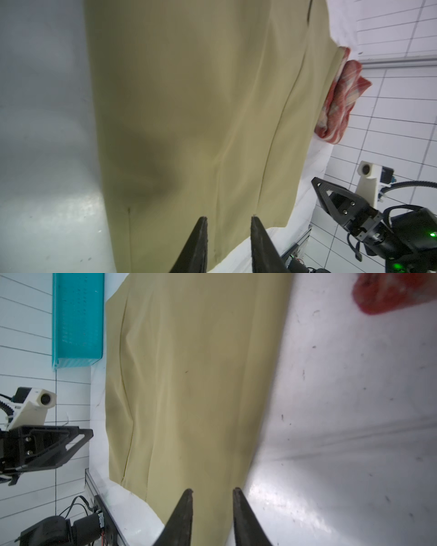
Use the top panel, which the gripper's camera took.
How far are you from the plaid skirt at pixel (338,101)? Measure from the fingertips. I need it in cm. Answer in JSON. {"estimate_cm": 43.2}
